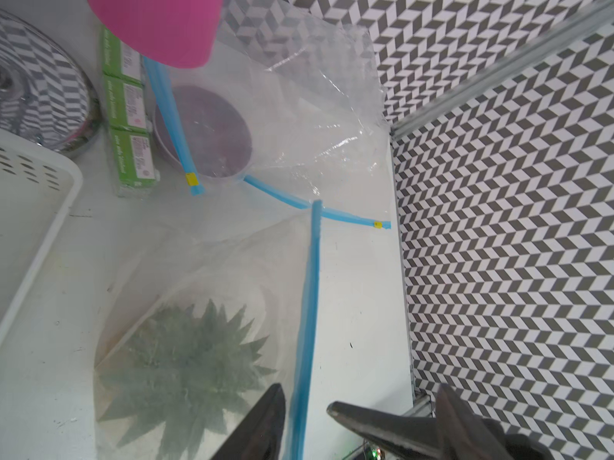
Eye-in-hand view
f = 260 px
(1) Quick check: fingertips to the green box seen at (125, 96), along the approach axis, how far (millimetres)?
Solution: 240 millimetres.
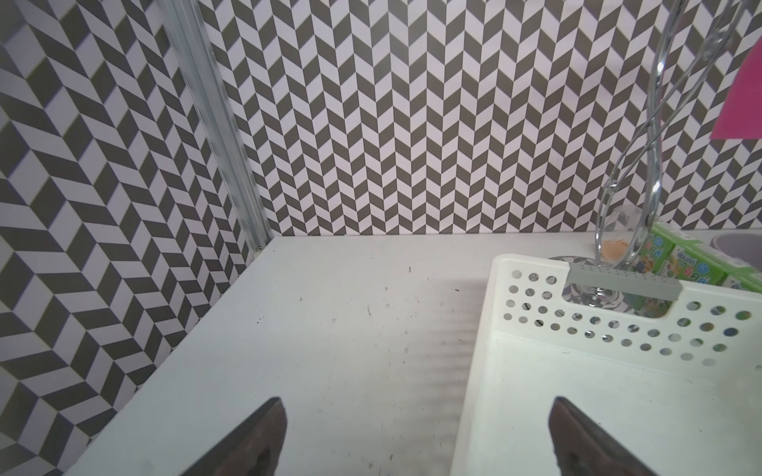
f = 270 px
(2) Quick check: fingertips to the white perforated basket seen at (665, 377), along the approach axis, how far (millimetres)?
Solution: 107 millimetres.
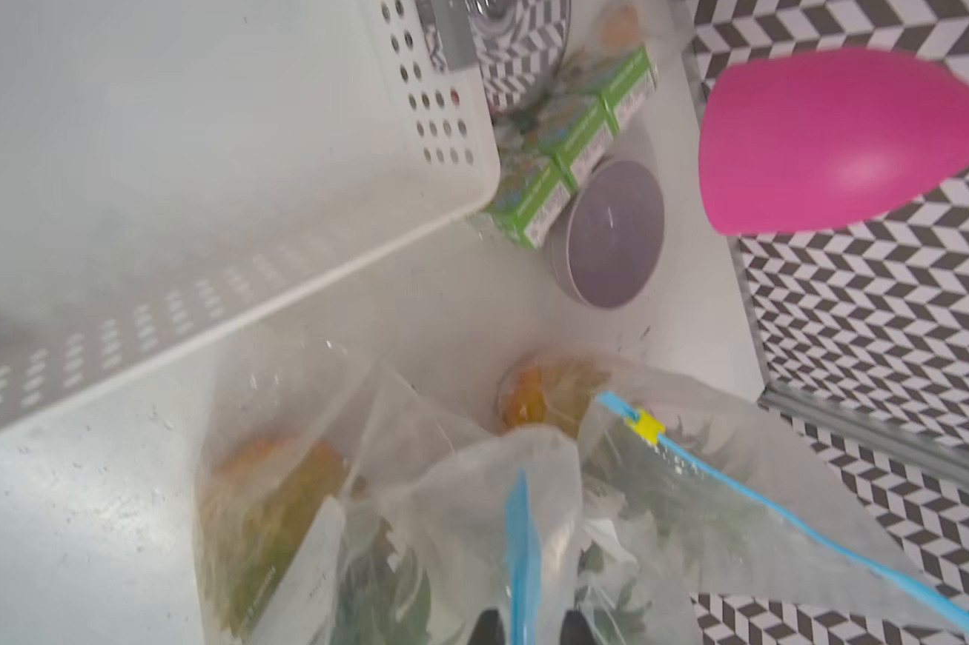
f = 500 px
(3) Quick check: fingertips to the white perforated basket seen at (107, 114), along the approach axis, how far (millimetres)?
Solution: 208 millimetres.
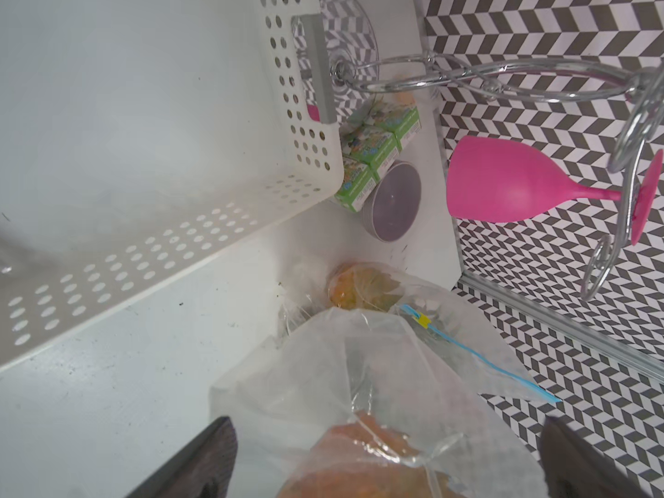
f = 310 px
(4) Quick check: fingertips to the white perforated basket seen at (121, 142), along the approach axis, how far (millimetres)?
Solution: 208 millimetres.
